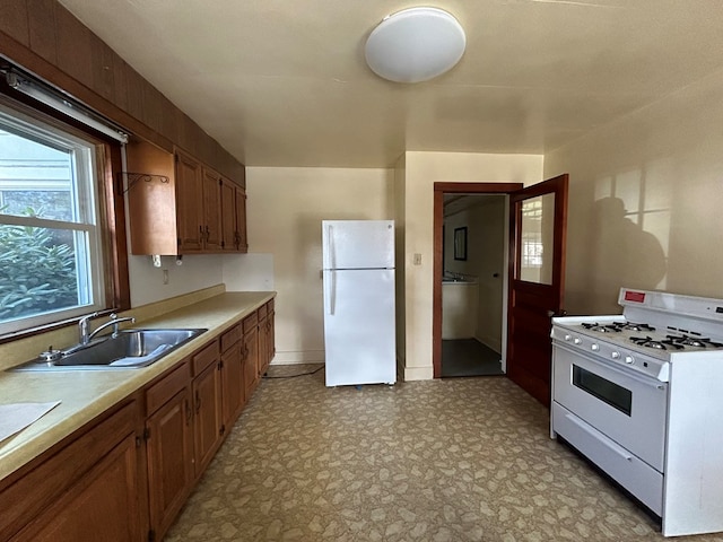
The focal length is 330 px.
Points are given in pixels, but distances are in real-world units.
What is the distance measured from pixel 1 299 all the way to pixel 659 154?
3.71 metres

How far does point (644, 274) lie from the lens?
2227 millimetres

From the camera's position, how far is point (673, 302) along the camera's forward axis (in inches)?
76.1

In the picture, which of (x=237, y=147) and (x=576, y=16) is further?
(x=237, y=147)

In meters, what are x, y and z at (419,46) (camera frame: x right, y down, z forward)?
(0.26, -1.02, 1.48)

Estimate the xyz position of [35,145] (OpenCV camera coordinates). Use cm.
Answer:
(-162, -63, 162)

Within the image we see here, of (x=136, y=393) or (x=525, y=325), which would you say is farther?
(x=525, y=325)

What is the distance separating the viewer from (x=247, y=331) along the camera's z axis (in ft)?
9.16

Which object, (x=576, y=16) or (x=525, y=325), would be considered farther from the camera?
(x=525, y=325)

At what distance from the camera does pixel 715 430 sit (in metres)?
1.54

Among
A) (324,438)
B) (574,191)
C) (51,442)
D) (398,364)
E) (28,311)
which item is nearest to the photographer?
(51,442)

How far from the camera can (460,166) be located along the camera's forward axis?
334cm

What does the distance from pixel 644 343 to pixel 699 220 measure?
33.9 inches

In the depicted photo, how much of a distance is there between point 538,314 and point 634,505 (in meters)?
1.42

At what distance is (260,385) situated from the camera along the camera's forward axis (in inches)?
132

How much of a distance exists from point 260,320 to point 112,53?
88.3 inches

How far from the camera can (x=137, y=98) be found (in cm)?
178

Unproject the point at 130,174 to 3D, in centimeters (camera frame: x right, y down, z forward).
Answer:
(-148, -62, 209)

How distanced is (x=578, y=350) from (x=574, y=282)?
3.57 ft

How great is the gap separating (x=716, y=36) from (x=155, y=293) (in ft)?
11.6

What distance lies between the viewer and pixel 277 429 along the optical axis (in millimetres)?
2521

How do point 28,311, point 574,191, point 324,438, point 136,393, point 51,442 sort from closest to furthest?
point 51,442
point 136,393
point 28,311
point 324,438
point 574,191

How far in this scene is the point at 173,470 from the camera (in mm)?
1566
